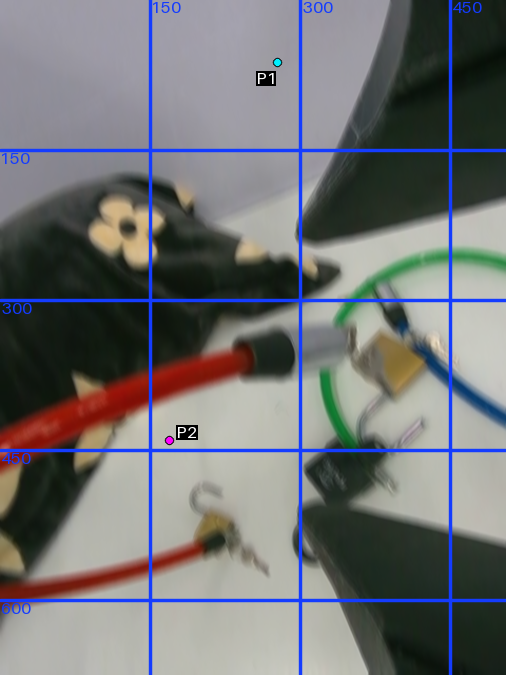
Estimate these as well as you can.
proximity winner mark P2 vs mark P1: mark P2
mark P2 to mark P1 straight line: 53.6 cm
